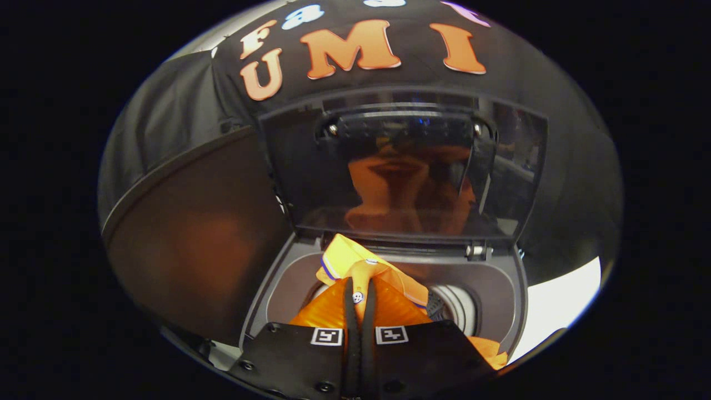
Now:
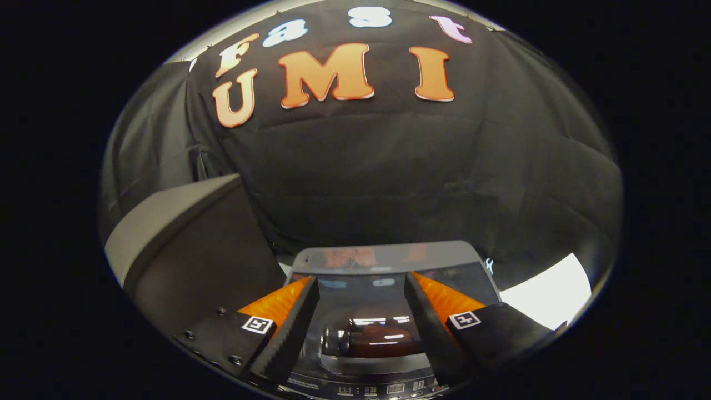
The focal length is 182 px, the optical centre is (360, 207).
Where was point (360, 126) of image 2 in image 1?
[389, 94]
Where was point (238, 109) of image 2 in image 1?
[267, 84]
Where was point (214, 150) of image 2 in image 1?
[246, 122]
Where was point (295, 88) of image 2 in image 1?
[320, 61]
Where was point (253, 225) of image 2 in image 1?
[257, 175]
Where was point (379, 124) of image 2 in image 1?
[410, 92]
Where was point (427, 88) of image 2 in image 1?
[456, 60]
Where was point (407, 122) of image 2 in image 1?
[438, 90]
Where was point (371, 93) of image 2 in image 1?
[398, 63]
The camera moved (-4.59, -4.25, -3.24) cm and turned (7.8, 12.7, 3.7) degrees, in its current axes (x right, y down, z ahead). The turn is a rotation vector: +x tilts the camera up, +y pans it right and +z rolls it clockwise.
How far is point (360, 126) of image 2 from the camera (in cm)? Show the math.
In image 1: (389, 94)
Lens distortion: too large to triangulate
Depth by eye ≈ 62.3 cm
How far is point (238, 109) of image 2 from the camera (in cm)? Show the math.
In image 1: (267, 84)
Lens distortion: too large to triangulate
Depth by eye ≈ 61.3 cm
